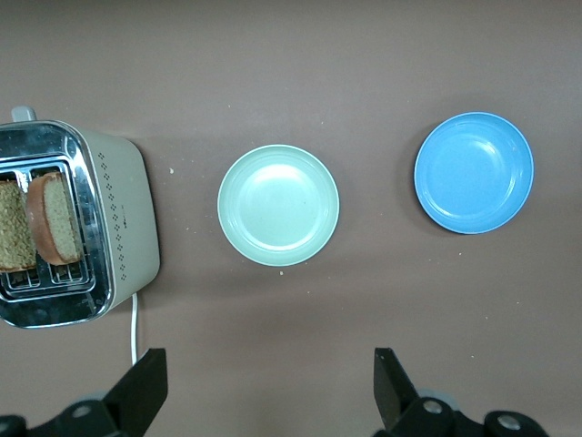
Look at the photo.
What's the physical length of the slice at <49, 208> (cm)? 9.9 centimetres.
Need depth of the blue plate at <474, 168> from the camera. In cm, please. 58.2 centimetres.
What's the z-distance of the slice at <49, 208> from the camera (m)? 0.380 metres.
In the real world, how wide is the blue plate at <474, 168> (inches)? 7.6 inches.
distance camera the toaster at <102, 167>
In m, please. 0.437 metres.
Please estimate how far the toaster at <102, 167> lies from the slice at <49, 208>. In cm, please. 8.2 centimetres.
